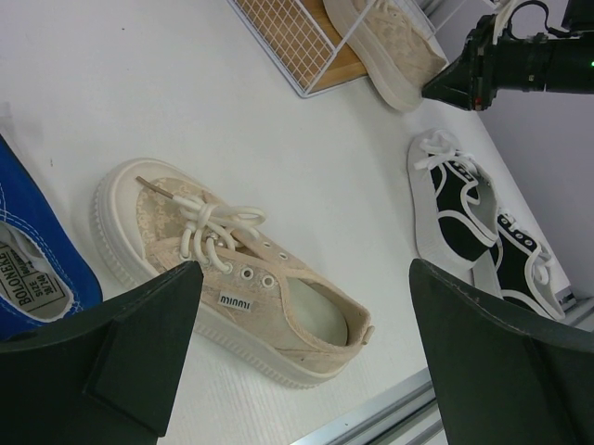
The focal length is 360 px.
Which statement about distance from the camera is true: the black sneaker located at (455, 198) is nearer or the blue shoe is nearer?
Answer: The blue shoe is nearer.
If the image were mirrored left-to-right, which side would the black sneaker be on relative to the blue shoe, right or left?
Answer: Left.
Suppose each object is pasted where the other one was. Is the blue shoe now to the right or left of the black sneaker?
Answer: Right.
